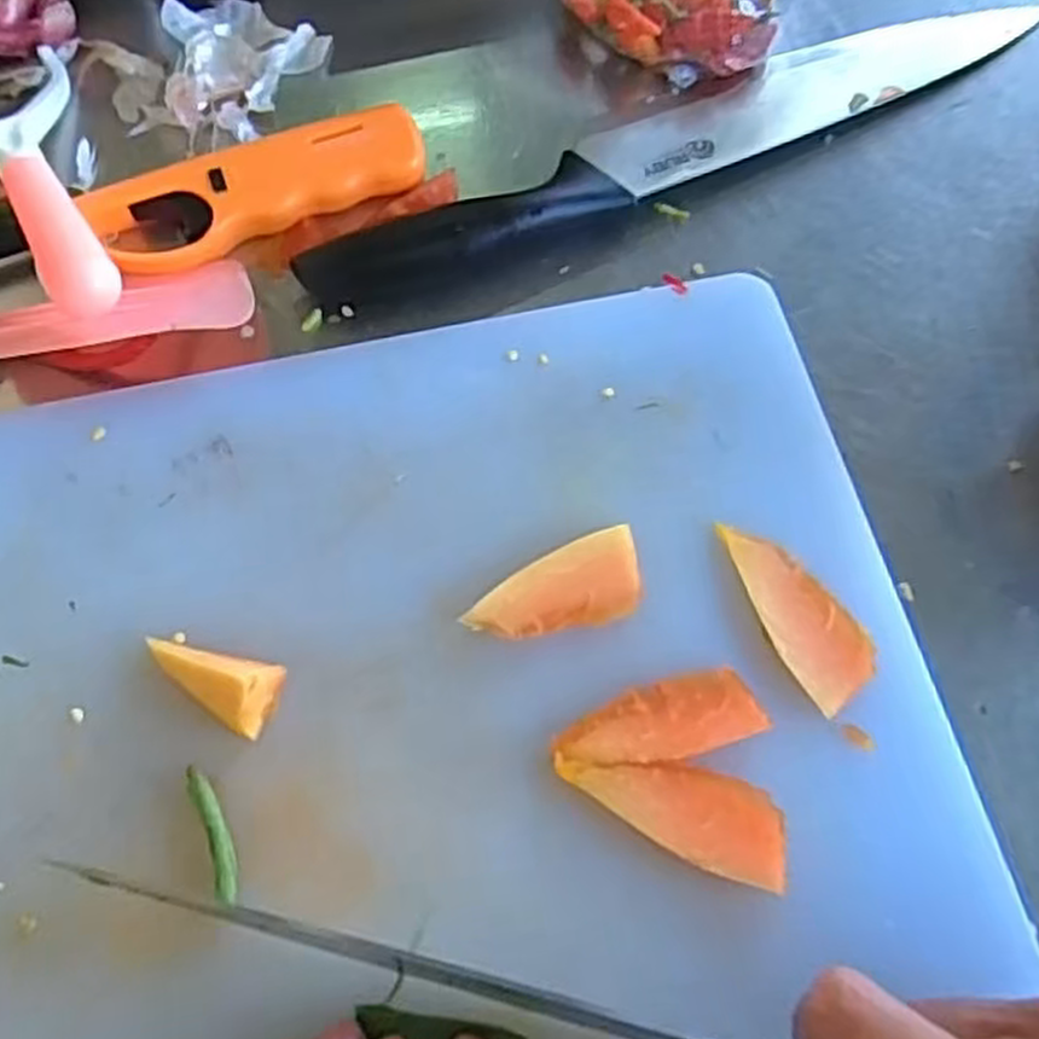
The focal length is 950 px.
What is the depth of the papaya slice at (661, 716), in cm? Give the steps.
Edges: (553, 756), (753, 694)
Actual size ≈ 5.9 cm
Size in pixels = √((753 - 553)² + (756 - 694)²) = 209 px
Depth = focal length · actual size / size in pixels = 950 · 5.9 / 209 = 26.8 cm
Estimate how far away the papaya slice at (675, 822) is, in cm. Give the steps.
Edges: (553, 764), (786, 850)
Actual size ≈ 6.8 cm
Size in pixels = √((786 - 553)² + (850 - 764)²) = 248 px
Depth = focal length · actual size / size in pixels = 950 · 6.8 / 248 = 26.0 cm
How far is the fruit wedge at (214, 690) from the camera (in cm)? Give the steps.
Edges: (146, 647), (285, 681)
Actual size ≈ 4.2 cm
Size in pixels = √((285 - 146)² + (681 - 647)²) = 143 px
Depth = focal length · actual size / size in pixels = 950 · 4.2 / 143 = 27.9 cm
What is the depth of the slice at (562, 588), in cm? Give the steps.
Edges: (461, 622), (638, 563)
Actual size ≈ 5.7 cm
Size in pixels = √((638 - 461)² + (622 - 563)²) = 187 px
Depth = focal length · actual size / size in pixels = 950 · 5.7 / 187 = 29.0 cm
